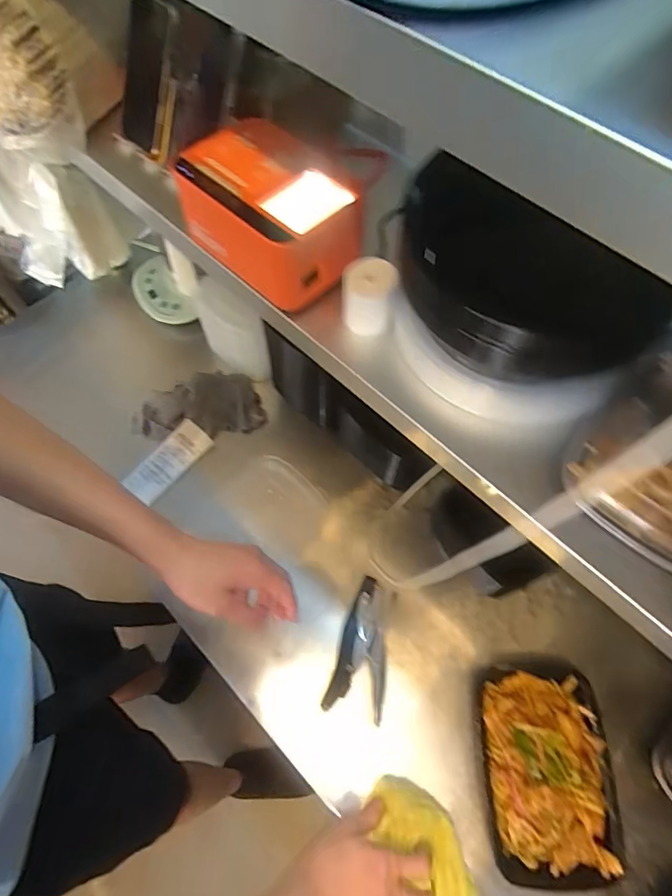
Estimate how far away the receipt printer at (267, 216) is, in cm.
49.1
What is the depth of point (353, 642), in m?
0.602
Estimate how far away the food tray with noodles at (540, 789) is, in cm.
53.6
